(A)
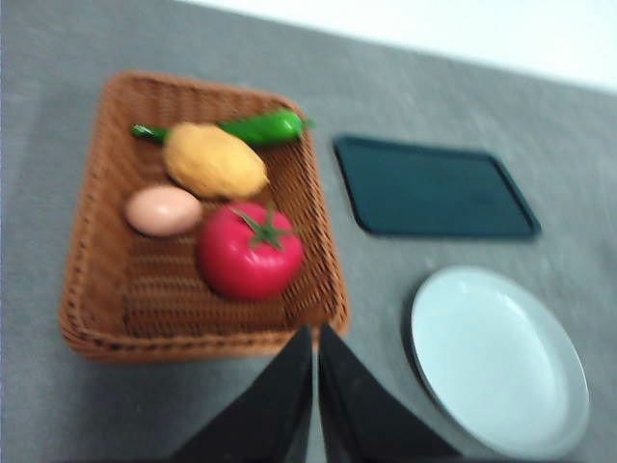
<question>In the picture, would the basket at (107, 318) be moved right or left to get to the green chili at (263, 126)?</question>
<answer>right</answer>
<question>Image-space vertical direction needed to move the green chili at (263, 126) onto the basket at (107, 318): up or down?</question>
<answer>down</answer>
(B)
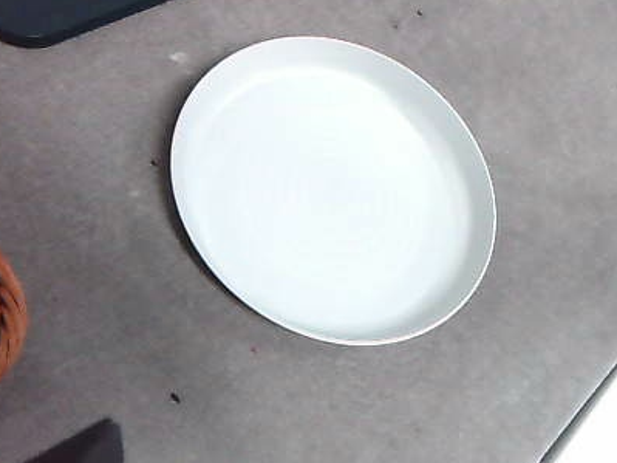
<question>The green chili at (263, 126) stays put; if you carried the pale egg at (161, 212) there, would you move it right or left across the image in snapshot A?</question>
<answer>right</answer>
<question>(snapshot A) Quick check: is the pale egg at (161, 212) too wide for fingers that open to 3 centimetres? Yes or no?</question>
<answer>Yes.</answer>
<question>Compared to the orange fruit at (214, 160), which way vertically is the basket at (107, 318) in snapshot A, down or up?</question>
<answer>down</answer>
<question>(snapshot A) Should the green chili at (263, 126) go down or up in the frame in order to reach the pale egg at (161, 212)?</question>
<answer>down</answer>
